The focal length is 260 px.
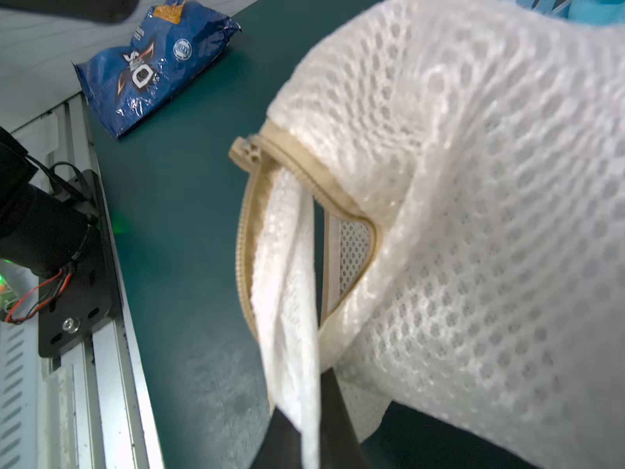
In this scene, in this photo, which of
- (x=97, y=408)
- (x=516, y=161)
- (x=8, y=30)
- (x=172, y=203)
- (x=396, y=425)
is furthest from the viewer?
(x=8, y=30)

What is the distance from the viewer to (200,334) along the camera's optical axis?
0.213 metres

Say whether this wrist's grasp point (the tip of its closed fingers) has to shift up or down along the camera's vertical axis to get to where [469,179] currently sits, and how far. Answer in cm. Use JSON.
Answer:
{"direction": "up", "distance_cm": 6.0}

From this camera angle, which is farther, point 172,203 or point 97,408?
point 172,203

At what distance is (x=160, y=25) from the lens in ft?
1.196

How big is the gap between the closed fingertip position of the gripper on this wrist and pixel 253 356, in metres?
0.116

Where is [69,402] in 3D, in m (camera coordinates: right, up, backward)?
(-0.194, -0.124, -0.207)

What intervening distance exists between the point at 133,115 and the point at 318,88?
394mm

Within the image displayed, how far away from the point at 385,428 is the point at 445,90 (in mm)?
177

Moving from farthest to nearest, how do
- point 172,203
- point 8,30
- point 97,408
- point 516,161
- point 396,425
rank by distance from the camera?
1. point 8,30
2. point 172,203
3. point 97,408
4. point 396,425
5. point 516,161

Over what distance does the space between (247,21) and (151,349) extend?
48.0 cm

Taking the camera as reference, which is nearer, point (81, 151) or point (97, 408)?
point (97, 408)

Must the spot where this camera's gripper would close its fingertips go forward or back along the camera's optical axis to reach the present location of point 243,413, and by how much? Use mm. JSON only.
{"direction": "forward", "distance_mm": 87}

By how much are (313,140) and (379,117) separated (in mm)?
16

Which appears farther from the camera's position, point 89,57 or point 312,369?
point 89,57

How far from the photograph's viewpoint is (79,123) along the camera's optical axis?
38.9 cm

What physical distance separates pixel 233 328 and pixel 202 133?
235 millimetres

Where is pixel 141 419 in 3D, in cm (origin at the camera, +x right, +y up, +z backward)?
(-12.7, -12.7, -19.4)

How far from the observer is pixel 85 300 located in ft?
0.767

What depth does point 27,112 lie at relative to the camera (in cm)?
41.0

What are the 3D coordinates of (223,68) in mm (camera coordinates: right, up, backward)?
(-134, 233, -385)

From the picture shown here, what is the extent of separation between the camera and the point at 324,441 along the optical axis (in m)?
0.061

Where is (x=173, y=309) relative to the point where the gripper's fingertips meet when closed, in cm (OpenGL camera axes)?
(-11.9, -1.2, -13.0)

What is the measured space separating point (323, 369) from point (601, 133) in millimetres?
84

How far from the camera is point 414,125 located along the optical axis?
0.061 meters

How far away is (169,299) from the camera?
0.759ft

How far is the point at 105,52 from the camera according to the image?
383 mm
